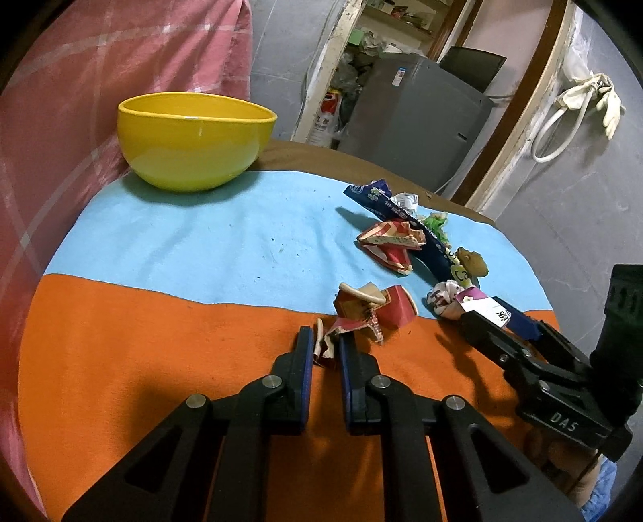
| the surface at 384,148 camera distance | 99 cm |
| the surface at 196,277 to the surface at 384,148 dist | 109 cm |
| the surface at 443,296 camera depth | 16 cm |
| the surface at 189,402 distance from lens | 6 cm |
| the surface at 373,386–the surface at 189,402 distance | 6 cm |
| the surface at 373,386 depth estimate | 7 cm |
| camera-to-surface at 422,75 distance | 71 cm |
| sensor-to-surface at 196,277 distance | 12 cm |
